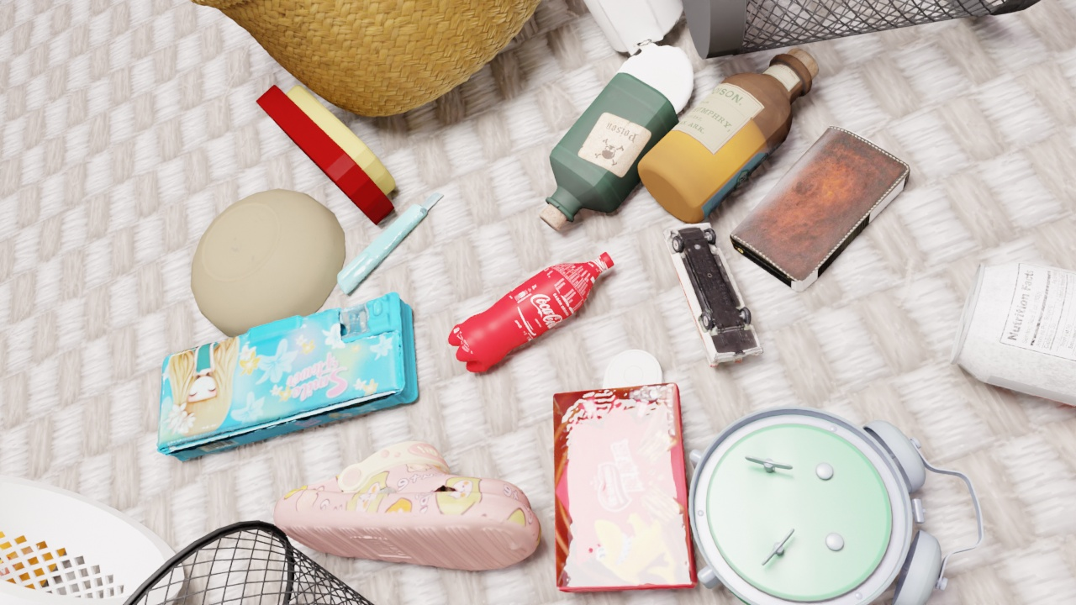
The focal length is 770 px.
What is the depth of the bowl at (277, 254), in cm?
70.6
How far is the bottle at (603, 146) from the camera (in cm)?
62.5
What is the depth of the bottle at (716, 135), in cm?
60.0
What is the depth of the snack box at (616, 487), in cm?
51.8
